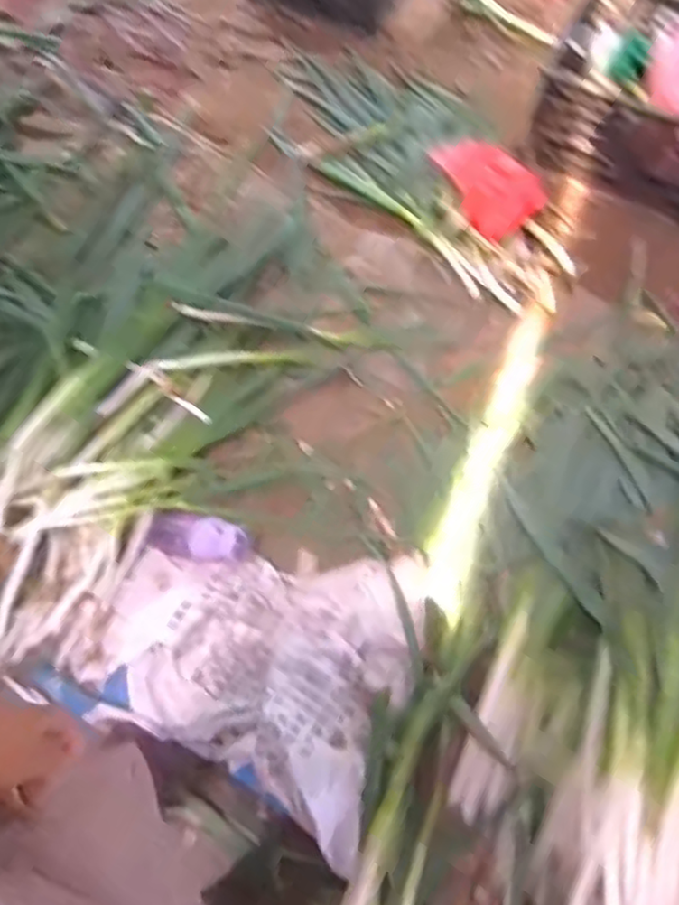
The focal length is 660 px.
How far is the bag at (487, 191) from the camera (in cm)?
162.2
